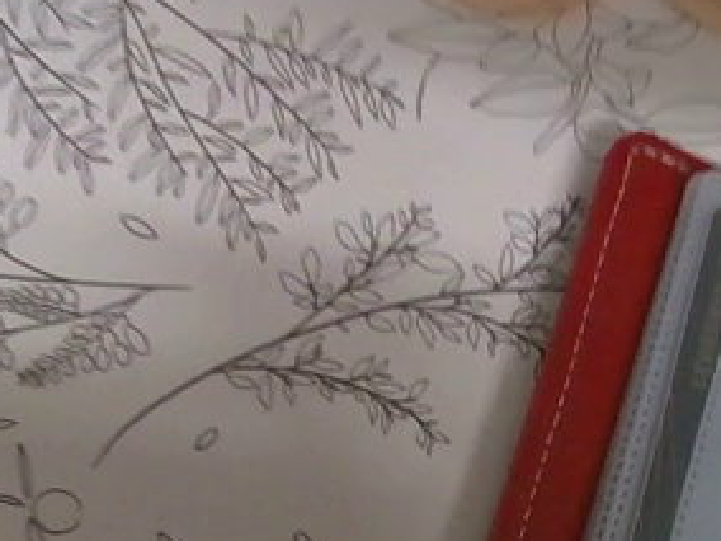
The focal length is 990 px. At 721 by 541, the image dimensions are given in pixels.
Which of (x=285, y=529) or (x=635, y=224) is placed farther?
(x=635, y=224)

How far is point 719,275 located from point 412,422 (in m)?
0.057

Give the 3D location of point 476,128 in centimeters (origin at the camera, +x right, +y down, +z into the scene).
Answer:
(1.8, -2.3, 16.7)

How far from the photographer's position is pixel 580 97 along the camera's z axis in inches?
6.83

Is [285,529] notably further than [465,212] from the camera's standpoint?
No

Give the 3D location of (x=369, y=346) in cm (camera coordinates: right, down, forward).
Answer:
(0.1, 1.2, 15.2)

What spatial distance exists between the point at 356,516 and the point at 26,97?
0.267 feet

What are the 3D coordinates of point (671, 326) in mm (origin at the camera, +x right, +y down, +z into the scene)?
(49, 9, 163)

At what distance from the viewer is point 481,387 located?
15.4 cm

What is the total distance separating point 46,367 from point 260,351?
32mm

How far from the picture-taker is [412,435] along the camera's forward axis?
14.9 cm

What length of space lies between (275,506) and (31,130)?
0.068 m

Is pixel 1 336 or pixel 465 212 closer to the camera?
pixel 1 336

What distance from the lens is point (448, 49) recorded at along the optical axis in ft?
0.560

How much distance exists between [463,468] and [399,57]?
68mm

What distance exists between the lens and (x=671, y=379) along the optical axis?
161 mm

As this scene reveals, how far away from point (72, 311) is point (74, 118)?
0.031 meters

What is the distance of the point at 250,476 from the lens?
142 mm

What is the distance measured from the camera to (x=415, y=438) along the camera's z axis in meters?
0.149

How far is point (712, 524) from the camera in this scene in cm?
15.6

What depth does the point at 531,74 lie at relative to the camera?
17.3 cm
